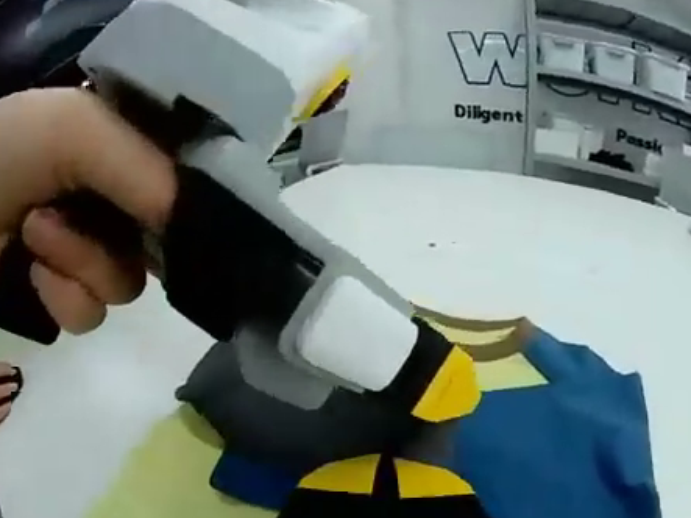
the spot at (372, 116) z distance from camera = 2.44 m
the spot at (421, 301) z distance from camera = 0.33 m
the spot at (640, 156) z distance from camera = 1.44 m
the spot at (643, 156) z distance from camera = 1.41 m
